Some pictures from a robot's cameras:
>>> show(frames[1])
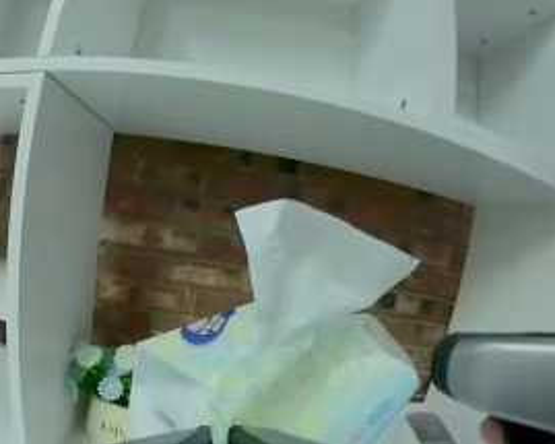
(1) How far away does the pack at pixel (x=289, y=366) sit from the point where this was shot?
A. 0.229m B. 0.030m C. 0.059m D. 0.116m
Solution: D
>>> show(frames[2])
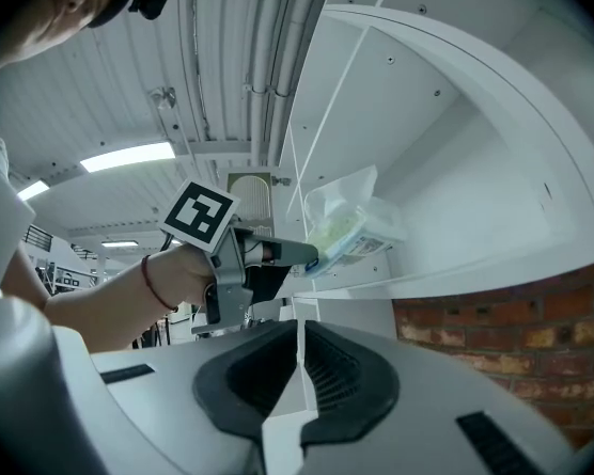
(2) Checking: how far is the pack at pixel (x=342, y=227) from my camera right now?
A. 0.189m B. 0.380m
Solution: A
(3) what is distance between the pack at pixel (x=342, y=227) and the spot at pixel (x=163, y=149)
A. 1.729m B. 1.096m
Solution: A
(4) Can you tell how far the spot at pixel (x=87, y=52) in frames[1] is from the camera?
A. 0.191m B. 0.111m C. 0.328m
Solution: C
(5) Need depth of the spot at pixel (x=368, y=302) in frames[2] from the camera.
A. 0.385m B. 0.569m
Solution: A
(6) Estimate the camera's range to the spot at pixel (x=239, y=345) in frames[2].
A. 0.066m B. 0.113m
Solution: A
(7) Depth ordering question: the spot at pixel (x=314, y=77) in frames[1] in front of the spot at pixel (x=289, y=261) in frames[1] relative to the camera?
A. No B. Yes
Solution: A
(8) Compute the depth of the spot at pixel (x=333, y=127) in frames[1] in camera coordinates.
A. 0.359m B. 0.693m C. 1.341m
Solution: A
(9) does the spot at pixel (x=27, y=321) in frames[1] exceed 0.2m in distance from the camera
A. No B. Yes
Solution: B
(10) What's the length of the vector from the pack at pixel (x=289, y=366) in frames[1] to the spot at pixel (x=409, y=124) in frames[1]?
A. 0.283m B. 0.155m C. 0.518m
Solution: A
